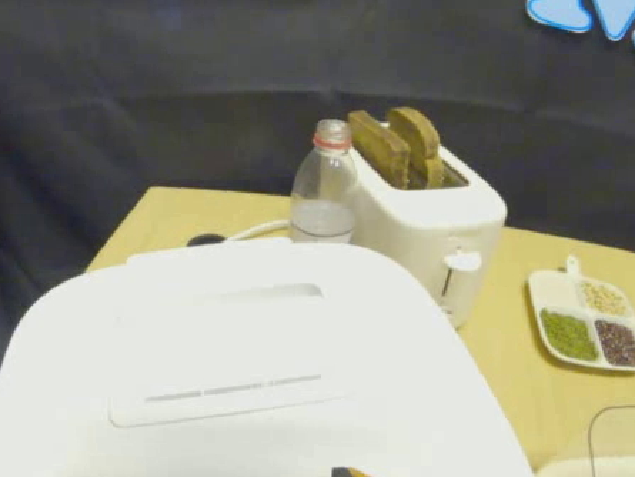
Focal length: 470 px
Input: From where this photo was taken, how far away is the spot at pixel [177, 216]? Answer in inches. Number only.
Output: 26.3
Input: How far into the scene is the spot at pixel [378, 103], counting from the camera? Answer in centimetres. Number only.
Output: 66.6
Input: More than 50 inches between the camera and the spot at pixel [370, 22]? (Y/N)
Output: N
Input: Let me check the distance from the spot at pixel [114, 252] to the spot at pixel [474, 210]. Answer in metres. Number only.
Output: 0.463
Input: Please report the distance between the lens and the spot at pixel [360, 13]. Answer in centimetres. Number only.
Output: 58.4
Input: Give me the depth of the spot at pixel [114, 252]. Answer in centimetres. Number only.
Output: 58.6
